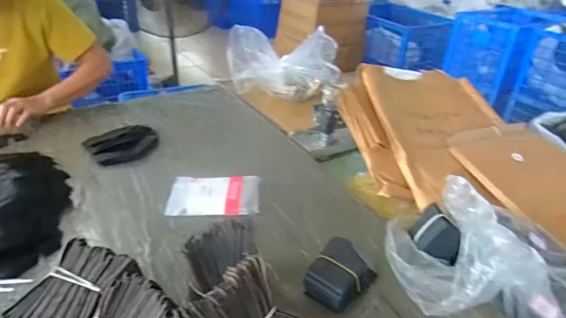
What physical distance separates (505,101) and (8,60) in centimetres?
243.5

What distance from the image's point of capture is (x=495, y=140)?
93.1 cm

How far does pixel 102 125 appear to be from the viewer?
105.1 cm

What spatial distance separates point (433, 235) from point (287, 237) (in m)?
0.247

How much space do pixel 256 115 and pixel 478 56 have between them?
195.3 cm

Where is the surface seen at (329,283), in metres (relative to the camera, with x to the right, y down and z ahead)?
(0.067, 0.181, 0.581)

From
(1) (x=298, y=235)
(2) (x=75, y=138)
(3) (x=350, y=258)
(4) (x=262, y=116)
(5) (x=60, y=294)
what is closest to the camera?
(5) (x=60, y=294)

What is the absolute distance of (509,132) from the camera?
0.954 m

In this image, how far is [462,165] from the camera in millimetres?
867

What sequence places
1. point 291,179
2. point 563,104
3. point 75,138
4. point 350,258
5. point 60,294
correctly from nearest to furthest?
point 60,294, point 350,258, point 291,179, point 75,138, point 563,104

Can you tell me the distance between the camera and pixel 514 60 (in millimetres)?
2291

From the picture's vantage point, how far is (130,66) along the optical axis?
223.1cm

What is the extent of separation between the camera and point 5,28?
3.266 feet

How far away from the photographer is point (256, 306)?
0.491m

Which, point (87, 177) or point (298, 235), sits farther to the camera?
point (87, 177)

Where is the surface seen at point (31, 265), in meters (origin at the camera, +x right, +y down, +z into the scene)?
(-0.408, 0.173, 0.648)

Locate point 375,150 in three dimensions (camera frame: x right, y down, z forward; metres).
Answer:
(0.196, -0.019, 0.842)

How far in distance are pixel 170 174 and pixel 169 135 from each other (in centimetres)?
17.1

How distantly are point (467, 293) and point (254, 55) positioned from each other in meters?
0.774

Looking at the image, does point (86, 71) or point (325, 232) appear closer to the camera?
point (325, 232)

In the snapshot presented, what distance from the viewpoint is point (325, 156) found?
1000 mm

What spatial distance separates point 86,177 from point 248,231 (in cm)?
48.3

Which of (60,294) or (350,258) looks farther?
(350,258)
